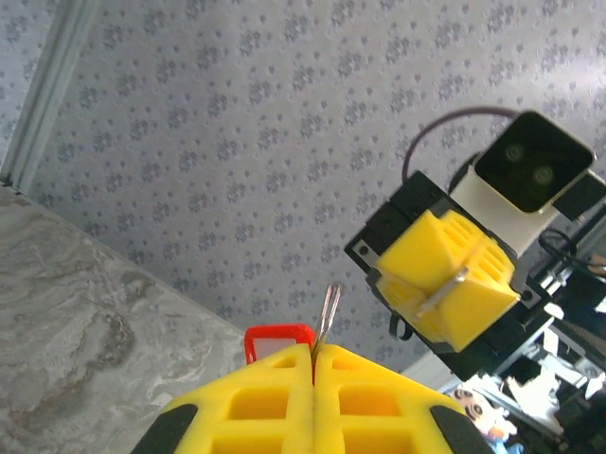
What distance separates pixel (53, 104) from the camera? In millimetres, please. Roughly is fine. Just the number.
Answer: 740
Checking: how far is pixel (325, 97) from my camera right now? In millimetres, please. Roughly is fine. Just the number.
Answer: 693
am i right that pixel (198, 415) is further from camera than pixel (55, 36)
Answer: no
